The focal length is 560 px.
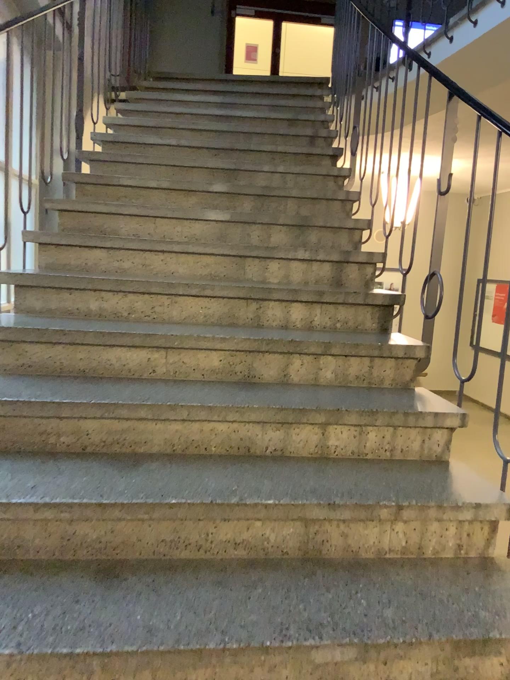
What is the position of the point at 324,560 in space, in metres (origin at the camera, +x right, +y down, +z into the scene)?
(0.18, 0.59, 1.47)

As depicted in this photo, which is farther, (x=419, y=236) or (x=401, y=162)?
(x=401, y=162)

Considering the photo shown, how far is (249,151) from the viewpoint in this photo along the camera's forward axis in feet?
11.9

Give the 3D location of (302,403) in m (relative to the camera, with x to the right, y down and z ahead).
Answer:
(0.16, 0.23, 1.81)

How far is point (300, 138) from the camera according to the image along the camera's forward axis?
389cm

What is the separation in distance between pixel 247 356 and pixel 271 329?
25 centimetres

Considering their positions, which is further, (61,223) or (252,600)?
(61,223)

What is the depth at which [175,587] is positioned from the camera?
1.30 metres

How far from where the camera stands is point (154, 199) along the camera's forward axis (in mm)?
2934

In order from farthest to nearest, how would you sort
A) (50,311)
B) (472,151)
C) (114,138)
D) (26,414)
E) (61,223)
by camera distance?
(114,138) > (61,223) > (50,311) > (472,151) > (26,414)

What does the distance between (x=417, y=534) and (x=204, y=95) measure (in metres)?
4.10

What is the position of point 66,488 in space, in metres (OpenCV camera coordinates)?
(-0.47, 0.39, 1.42)

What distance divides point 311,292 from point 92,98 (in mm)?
2146

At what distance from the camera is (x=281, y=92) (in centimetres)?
477

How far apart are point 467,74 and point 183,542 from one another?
3.63m

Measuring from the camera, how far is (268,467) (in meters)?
1.64

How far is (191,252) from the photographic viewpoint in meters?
2.59

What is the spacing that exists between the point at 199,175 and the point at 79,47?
112 cm

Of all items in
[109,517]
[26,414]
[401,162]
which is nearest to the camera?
[109,517]

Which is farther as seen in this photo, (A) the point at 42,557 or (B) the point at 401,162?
(B) the point at 401,162

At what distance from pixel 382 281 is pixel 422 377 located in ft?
1.96

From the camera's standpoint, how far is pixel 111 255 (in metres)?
2.55

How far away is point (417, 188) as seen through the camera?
7.81 ft
